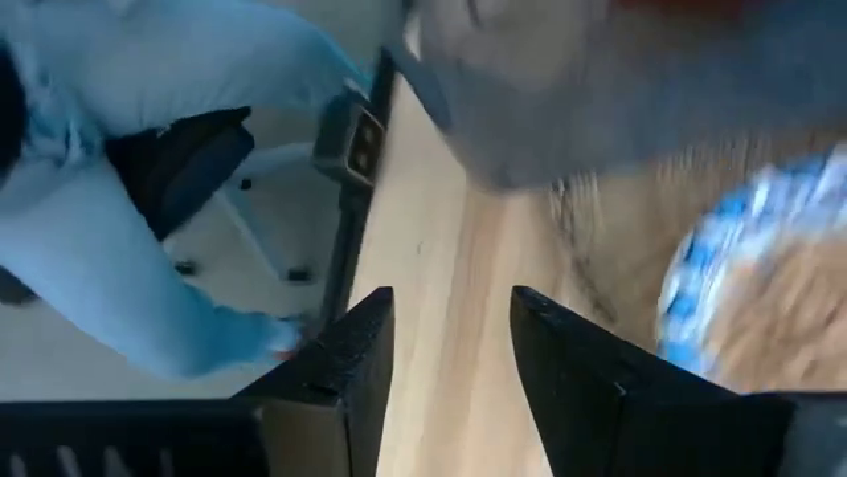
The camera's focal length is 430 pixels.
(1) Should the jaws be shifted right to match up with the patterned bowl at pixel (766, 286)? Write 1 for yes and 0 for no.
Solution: 1
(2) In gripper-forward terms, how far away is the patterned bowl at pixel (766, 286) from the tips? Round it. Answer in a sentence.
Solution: In the pointing direction, the distance still to close between the jaws and the patterned bowl at pixel (766, 286) is 11cm.
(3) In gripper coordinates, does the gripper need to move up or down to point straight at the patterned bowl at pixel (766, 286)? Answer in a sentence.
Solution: In the gripper's own frame, the vertical direction toward the patterned bowl at pixel (766, 286) is down.
